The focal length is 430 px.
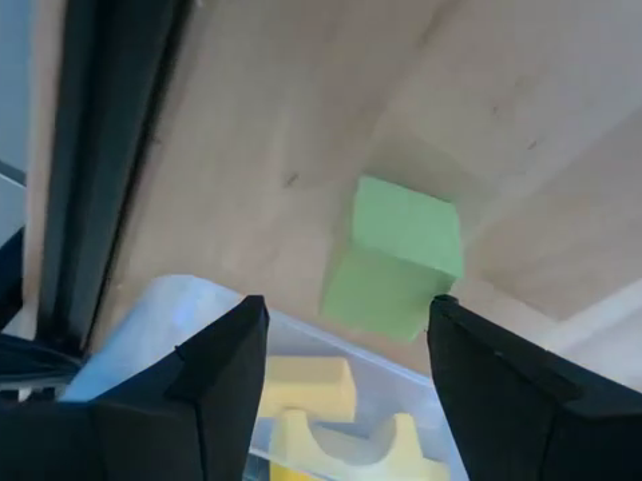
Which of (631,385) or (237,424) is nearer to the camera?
(237,424)

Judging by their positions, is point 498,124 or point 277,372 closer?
point 498,124

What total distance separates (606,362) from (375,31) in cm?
14.2

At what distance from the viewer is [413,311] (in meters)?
0.12

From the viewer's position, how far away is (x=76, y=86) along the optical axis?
0.10 metres

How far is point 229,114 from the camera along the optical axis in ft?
0.39

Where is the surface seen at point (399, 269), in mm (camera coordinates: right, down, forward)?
(19, 7, 107)

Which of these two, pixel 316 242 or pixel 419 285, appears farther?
pixel 316 242

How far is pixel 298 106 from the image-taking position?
11.3 cm

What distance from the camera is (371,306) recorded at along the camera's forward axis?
0.12 m

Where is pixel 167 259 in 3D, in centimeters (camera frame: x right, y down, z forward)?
(-5.9, 0.7, 16.4)

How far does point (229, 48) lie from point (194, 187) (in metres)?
0.05

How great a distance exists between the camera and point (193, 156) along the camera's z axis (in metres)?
0.13

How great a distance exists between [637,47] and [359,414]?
14.8 centimetres

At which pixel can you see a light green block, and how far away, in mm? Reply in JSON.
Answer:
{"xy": [395, 255], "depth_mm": 104}

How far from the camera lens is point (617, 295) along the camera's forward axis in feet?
0.45

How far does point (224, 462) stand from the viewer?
7.1 centimetres
